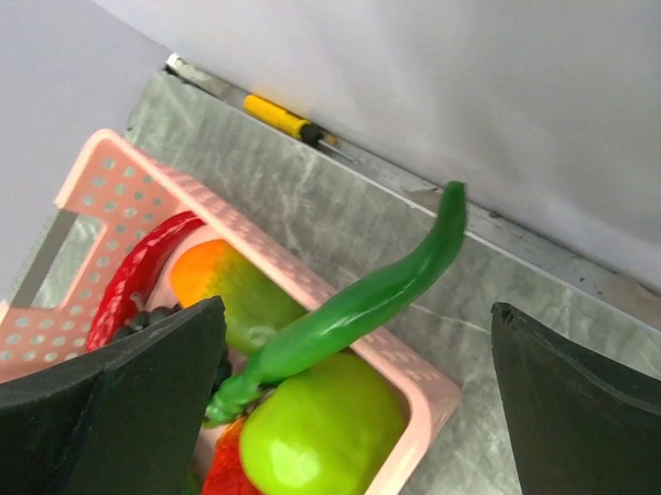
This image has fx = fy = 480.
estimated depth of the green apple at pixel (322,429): 8.3 inches
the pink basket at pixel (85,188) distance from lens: 13.4 inches
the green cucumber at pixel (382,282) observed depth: 6.8 inches
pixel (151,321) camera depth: 13.4 inches
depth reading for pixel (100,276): 15.0 inches
